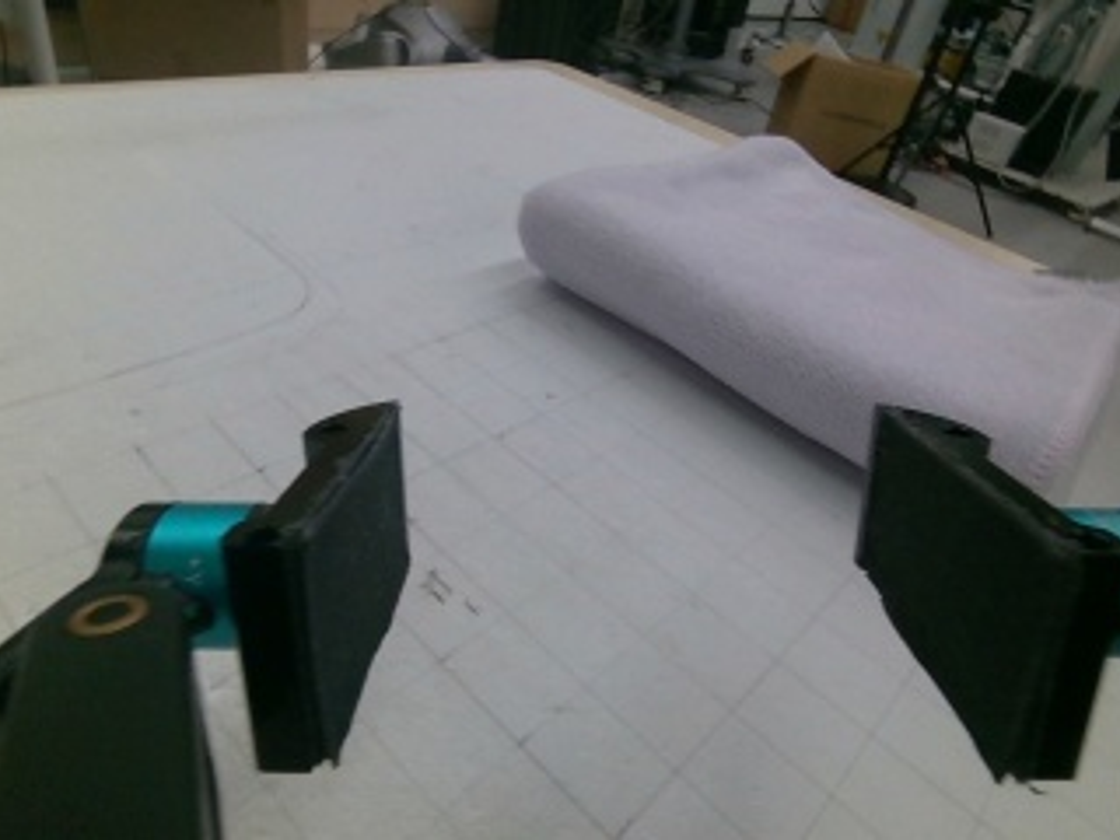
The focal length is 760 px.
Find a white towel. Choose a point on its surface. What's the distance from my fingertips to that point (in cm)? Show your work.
Where the fingertips would meet: at (625, 470), depth ≈ 11.4 cm
White towel: at (845, 316), depth ≈ 23.4 cm
Forward = object depth - fingertip depth = 23.4 - 11.4 = 12.0 cm
Right of the fingertips ≈ 7.8 cm
Down from the fingertips ≈ -3.9 cm
Distance = sqrt(forward^2 + right^2 + down^2) = sqrt(12.0^2 + 7.8^2 + (-3.9)^2) = 14.8 cm
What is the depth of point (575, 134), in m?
0.459
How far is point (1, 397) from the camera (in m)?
0.194
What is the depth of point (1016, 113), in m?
2.877
